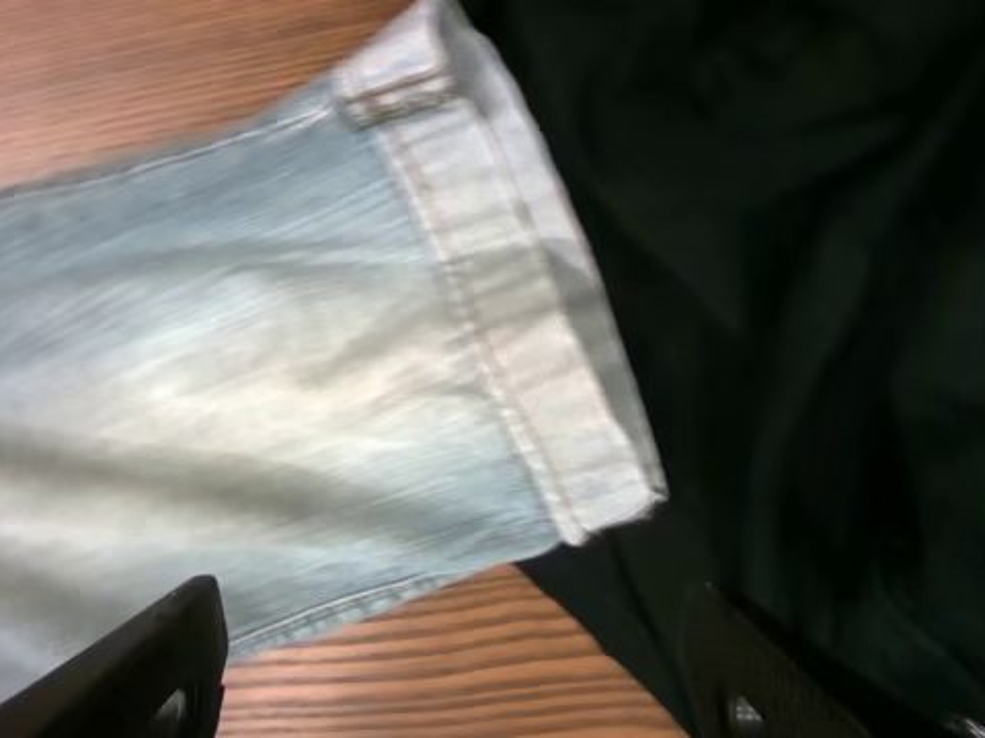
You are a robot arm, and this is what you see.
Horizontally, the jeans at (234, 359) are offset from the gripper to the left.
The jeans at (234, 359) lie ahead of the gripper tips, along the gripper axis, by 15.8 cm.
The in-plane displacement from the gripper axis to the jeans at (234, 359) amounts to 8.9 cm left and 3.1 cm down.
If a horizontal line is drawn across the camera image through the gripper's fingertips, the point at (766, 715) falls below it.
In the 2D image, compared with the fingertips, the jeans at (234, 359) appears higher.
